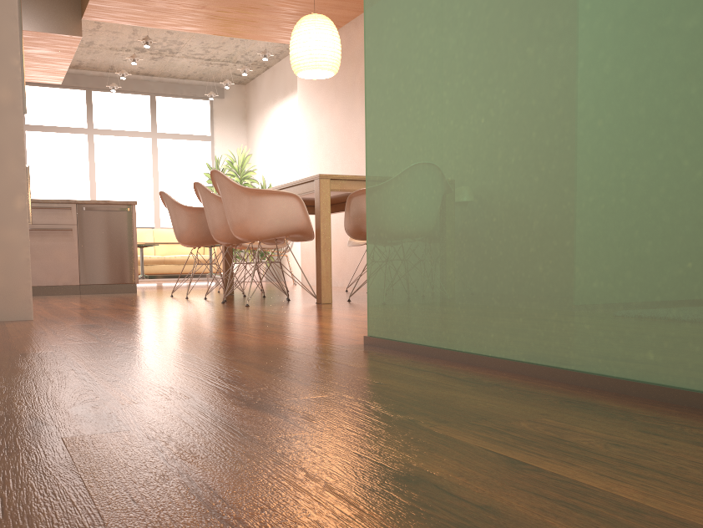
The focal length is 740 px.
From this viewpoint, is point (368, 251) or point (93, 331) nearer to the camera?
point (368, 251)

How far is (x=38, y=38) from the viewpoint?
7.70 meters

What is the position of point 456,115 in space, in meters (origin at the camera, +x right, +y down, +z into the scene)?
(0.25, -0.36, 1.84)

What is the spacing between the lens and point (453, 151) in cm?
186

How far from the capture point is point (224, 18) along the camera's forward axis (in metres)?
7.81

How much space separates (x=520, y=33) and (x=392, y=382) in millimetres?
793

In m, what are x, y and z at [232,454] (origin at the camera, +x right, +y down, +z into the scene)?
(-0.16, 0.25, 0.95)

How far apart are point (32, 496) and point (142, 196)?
12004 mm

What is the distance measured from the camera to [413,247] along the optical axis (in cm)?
202

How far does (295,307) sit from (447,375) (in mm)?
2725

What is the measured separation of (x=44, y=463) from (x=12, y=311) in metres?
2.90

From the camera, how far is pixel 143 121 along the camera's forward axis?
1231 cm

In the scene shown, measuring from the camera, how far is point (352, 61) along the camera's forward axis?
26.1 ft

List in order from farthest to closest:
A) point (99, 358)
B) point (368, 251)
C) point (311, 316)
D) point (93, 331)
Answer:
point (311, 316) → point (93, 331) → point (368, 251) → point (99, 358)

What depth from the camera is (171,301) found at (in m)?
5.36

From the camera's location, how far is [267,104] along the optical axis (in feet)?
40.0

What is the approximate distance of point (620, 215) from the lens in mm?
1386

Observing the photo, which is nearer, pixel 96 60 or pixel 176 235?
pixel 176 235

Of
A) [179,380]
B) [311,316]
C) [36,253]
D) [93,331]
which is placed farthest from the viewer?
[36,253]

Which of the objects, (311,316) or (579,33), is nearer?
(579,33)

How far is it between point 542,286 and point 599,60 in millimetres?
452

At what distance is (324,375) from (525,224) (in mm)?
549

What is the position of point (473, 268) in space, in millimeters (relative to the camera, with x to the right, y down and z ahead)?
(292, 12, 1782)
